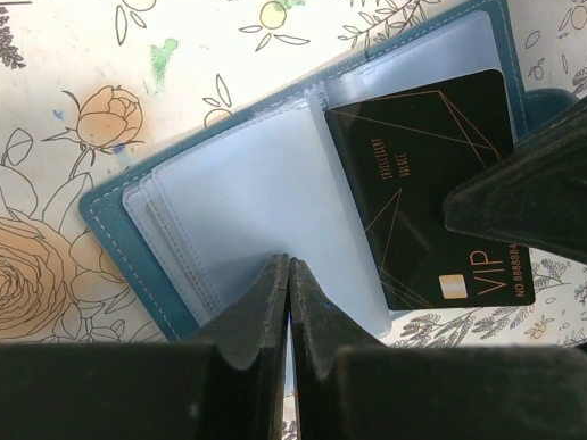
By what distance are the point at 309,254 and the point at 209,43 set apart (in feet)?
0.245

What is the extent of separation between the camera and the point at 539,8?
0.171 meters

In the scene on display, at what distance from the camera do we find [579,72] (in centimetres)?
18.8

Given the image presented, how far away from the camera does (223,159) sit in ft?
0.446

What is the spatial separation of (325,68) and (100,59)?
0.069 m

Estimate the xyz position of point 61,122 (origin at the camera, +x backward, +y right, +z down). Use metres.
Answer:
(-0.123, -0.064, -0.027)

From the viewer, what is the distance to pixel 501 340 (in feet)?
0.716

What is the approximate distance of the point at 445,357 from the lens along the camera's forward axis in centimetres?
3.4

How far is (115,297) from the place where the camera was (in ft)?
0.467

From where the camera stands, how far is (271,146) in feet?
0.461

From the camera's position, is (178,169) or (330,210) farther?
(330,210)

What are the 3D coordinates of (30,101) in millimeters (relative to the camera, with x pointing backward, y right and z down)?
(-118, -71, -32)

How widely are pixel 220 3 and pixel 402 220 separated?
0.296 feet

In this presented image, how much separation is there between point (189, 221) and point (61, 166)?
3.9cm

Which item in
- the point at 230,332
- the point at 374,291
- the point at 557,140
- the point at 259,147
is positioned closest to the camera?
the point at 230,332

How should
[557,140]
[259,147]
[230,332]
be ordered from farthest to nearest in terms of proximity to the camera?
[259,147] → [557,140] → [230,332]

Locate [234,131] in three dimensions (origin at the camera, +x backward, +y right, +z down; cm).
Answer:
(-13.8, -1.8, -2.8)

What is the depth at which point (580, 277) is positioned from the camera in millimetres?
228

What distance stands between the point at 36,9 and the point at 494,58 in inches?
5.89

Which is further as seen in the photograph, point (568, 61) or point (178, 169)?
point (568, 61)

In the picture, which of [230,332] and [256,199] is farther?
[256,199]

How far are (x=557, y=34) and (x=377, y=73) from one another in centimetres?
8.7

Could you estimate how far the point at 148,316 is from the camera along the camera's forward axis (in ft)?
0.486
